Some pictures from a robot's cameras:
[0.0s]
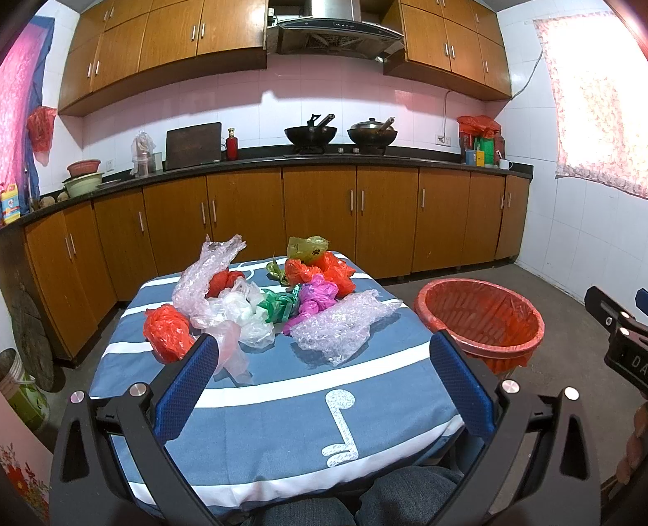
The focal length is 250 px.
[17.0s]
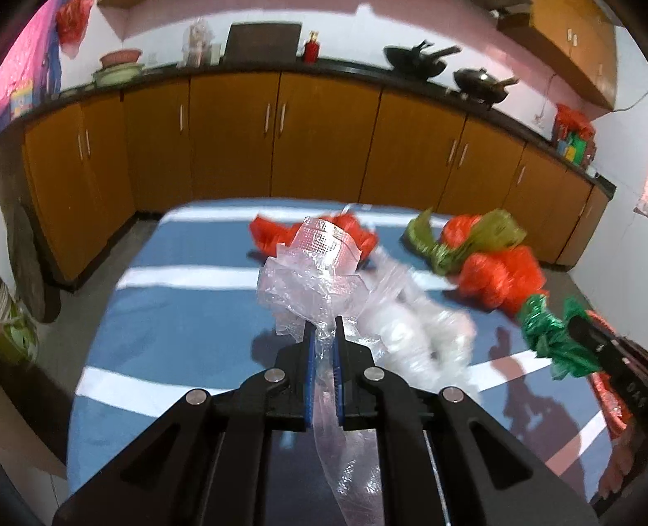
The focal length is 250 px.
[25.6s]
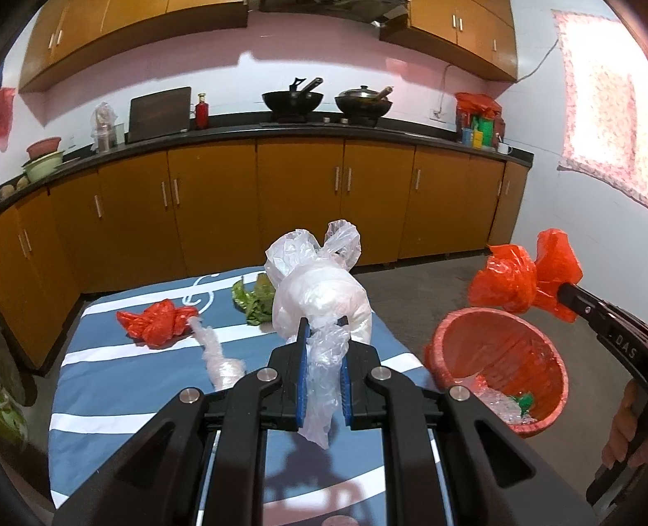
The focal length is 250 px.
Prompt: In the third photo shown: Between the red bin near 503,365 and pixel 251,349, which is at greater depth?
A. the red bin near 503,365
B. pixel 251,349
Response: A

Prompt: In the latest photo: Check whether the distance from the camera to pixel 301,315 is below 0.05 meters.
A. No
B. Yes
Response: A

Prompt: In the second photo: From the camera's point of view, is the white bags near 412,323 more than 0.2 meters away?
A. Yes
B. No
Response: B

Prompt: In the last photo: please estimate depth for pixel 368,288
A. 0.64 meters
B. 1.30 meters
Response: B

